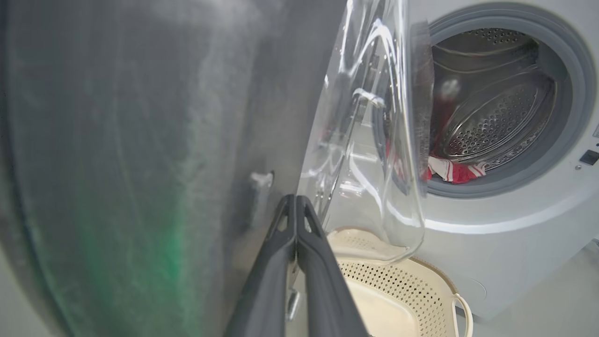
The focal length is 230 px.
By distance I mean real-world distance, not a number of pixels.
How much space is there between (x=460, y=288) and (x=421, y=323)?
0.422ft

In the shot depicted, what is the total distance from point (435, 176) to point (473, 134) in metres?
0.351

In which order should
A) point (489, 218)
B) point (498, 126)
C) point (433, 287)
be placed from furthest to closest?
point (498, 126) → point (433, 287) → point (489, 218)

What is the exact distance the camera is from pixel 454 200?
0.475 metres

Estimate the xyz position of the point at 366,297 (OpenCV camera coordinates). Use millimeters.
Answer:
(172, 301, 591)

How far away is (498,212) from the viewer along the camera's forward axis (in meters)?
0.446

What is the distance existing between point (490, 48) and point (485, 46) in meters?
0.013

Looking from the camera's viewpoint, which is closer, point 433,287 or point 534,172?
point 534,172

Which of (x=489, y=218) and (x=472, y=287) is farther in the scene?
(x=472, y=287)

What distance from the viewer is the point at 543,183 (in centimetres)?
39.2

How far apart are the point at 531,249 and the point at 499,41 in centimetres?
53.6

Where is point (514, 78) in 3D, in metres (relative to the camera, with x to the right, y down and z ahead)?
(0.588, -0.285, 0.598)

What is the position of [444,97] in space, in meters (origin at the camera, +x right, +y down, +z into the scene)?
(0.441, -0.258, 0.686)

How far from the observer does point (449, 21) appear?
1.147 feet

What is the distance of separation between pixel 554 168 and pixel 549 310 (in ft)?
1.988

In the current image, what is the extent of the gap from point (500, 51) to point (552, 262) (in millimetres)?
537

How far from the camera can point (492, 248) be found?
466 mm

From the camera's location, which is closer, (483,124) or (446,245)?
(446,245)

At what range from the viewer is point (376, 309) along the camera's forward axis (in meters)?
0.572

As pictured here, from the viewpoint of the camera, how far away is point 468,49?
0.612 metres

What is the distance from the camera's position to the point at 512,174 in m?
0.408

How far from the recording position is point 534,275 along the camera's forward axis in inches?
17.86

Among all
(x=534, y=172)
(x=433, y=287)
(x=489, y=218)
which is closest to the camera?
(x=534, y=172)
